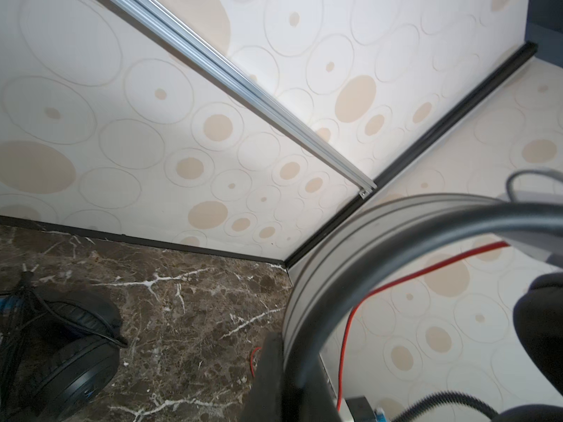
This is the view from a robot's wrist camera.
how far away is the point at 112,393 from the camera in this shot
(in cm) 37.6 cm
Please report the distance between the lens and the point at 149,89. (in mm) 390 mm
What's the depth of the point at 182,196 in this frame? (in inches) 22.5 in
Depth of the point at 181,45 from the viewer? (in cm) 33.4 cm
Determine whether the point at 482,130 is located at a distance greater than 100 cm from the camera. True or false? False
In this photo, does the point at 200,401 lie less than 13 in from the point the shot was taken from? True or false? False
